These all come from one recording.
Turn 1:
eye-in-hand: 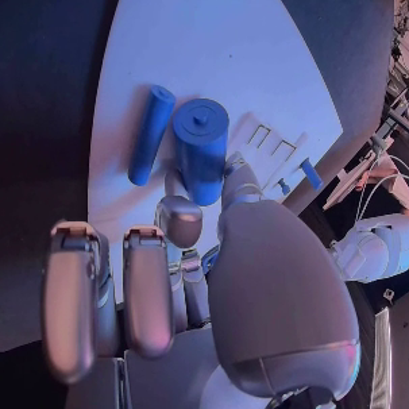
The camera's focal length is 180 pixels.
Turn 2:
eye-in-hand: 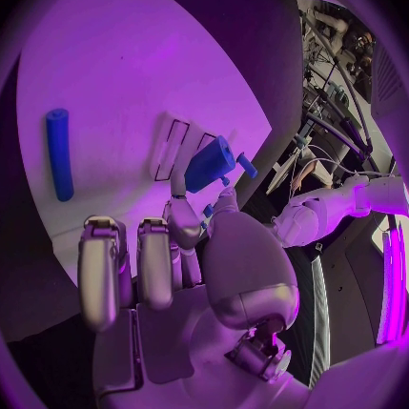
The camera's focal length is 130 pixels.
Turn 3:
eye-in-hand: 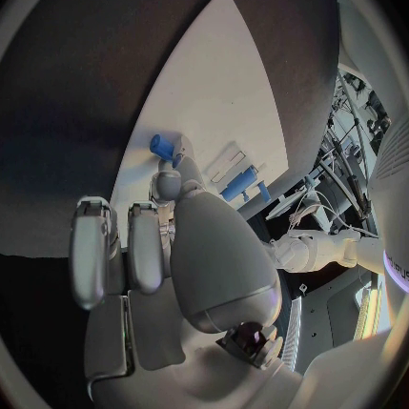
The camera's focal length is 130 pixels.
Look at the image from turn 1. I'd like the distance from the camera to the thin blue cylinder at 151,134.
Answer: around 9.4 cm
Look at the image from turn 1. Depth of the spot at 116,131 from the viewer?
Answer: around 9.7 cm
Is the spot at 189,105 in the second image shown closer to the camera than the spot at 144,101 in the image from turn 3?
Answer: no
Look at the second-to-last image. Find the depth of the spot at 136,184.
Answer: around 12.6 cm
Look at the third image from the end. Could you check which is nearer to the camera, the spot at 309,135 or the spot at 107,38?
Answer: the spot at 107,38
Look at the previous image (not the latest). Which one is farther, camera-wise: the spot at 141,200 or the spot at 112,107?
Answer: the spot at 141,200
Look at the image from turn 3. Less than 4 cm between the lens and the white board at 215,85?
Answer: no
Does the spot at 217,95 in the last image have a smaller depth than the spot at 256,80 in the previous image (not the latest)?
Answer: yes
